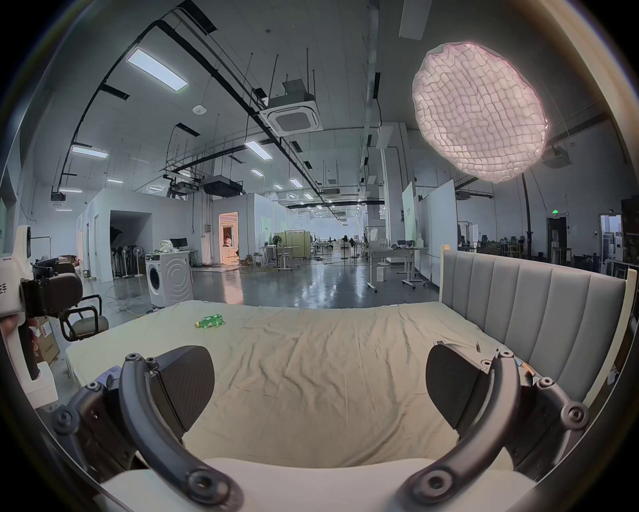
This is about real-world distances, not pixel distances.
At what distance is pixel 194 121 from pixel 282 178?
450.1cm

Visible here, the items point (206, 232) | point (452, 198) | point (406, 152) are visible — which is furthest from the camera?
point (206, 232)

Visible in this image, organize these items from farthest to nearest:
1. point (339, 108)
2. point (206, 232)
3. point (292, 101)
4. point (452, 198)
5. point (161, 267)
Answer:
point (206, 232) → point (339, 108) → point (292, 101) → point (452, 198) → point (161, 267)

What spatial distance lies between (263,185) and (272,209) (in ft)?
4.046

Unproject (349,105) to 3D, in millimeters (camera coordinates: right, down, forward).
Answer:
(945, -4729, 4681)

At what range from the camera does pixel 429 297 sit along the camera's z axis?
8.568 feet

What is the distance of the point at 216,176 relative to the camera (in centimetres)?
601.7

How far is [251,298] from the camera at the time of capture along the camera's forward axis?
3.171 m

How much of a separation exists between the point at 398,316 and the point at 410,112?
6.718m

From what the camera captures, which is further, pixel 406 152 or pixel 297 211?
pixel 297 211

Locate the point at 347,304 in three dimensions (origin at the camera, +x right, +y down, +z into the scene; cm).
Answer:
(41.7, 72.0, 273.2)

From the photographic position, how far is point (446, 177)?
6331 millimetres

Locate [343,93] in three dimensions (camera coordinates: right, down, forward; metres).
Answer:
(0.701, -4.745, 4.151)

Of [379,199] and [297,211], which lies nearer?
[379,199]

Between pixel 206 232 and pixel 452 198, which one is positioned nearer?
pixel 452 198

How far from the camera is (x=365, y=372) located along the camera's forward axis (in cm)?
54.9

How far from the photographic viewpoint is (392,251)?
125.91 inches

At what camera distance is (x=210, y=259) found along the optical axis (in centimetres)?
718.1

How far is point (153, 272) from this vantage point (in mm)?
2127

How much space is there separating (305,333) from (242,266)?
21.438ft

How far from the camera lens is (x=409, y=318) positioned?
93.3cm

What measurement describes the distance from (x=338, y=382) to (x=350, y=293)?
276.7cm

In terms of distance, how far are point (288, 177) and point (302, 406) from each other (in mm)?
8464
